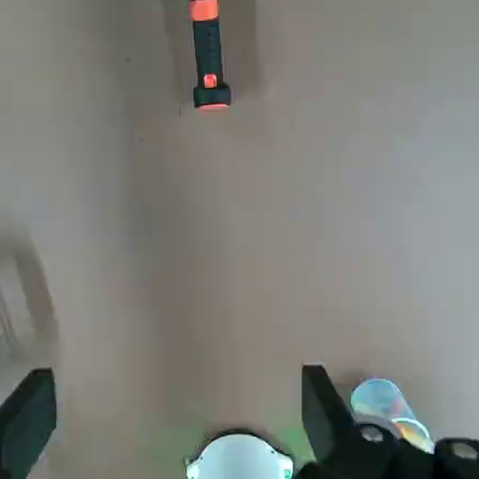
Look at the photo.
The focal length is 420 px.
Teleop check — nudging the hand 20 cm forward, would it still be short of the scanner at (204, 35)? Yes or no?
yes
